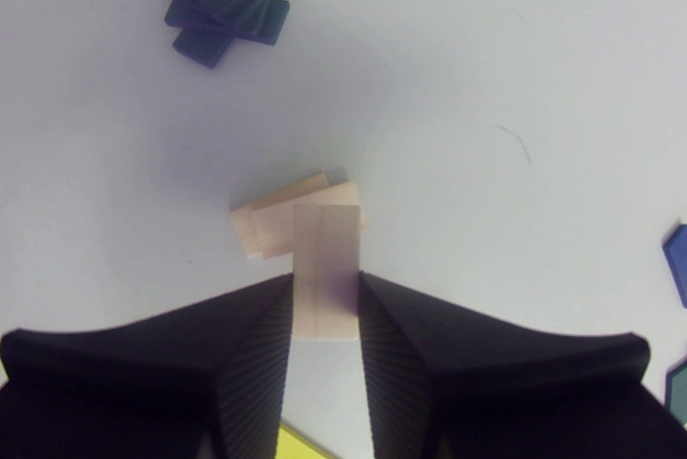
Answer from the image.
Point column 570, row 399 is 4.1 in above the tabletop.
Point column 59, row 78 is 0.0 in above the tabletop.
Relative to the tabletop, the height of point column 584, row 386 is 4.2 in.
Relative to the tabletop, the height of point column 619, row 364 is 4.2 in.
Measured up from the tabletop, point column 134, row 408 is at 4.2 in.
